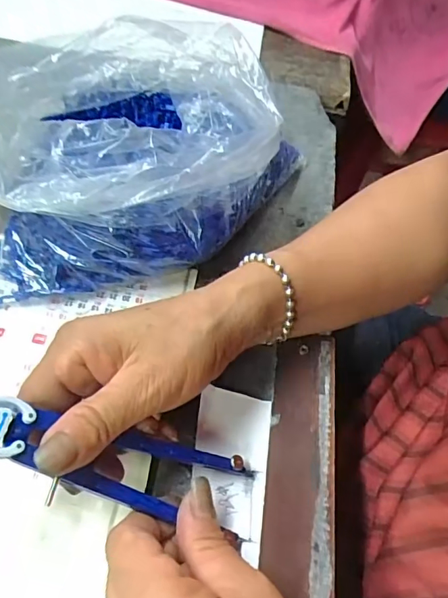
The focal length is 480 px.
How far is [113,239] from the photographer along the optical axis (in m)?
0.295

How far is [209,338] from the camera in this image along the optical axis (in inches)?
9.13

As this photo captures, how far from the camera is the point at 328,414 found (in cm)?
28.4

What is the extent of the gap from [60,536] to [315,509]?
0.431 ft

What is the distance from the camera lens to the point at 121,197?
0.276m

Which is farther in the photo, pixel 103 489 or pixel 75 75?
pixel 75 75

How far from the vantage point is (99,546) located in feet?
0.782

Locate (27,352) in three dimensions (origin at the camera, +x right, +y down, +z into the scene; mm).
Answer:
(-121, 33, 295)

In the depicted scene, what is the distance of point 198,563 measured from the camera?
205 millimetres

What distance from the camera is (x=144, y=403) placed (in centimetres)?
21.4

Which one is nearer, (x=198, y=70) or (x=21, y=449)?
(x=21, y=449)

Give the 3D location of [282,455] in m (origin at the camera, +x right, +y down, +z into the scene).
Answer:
(0.033, 0.088, 0.271)

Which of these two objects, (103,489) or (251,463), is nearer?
(103,489)

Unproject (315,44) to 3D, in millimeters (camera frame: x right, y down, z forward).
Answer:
(107, -296, 555)

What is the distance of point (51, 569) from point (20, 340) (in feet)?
0.432

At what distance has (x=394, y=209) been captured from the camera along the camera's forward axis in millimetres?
305

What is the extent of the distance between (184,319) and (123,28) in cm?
24.0

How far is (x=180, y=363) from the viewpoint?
0.224 meters

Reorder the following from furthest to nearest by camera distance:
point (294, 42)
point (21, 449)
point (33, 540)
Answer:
point (294, 42) → point (33, 540) → point (21, 449)

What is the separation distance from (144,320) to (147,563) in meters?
0.102

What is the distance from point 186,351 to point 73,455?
0.218 ft

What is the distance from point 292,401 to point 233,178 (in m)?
0.145

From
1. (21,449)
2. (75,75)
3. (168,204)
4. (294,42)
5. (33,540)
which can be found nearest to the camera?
(21,449)
